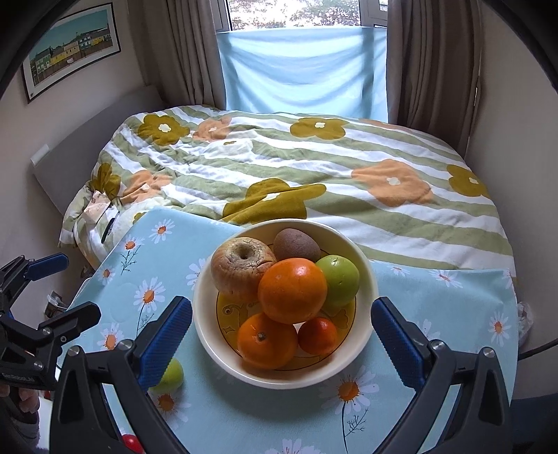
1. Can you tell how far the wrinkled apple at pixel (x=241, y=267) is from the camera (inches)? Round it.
8 in
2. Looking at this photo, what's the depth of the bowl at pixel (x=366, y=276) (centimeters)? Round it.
22 cm
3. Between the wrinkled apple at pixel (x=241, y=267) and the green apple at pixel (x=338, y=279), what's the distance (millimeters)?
93 mm
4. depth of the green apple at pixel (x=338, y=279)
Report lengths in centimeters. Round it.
19 cm
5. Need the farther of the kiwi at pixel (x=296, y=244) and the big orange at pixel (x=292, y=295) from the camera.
The kiwi
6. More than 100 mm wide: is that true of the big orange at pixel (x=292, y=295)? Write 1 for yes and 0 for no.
0
